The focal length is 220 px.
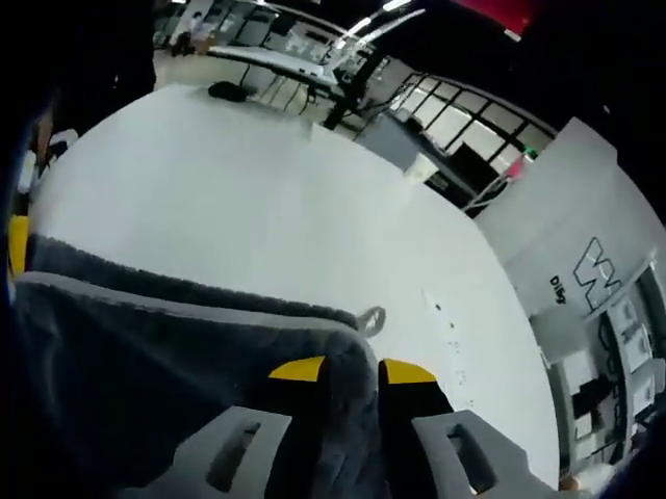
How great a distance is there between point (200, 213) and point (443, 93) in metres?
5.621

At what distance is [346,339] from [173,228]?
0.543ft

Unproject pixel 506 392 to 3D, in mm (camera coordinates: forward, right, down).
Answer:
(250, 273, 226)

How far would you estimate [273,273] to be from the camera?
0.177m

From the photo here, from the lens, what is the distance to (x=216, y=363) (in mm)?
98

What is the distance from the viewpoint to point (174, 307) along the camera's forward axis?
10.2 centimetres

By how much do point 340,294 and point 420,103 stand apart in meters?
5.787

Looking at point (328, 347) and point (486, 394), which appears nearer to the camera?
point (328, 347)

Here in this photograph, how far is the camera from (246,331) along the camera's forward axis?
11.2 centimetres

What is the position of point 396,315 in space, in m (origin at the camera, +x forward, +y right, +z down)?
(0.226, 0.054, 0.059)

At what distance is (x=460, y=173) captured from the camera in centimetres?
225.0

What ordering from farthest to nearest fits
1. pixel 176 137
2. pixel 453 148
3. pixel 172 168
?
pixel 453 148
pixel 176 137
pixel 172 168

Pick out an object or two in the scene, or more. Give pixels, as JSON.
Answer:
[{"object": "towel", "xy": [157, 364]}]

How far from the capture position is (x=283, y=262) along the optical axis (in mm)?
190

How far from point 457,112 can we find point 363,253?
15.714 ft

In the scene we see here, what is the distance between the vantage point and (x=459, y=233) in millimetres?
563

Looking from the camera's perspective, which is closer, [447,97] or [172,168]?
[172,168]

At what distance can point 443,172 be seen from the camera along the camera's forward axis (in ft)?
6.373
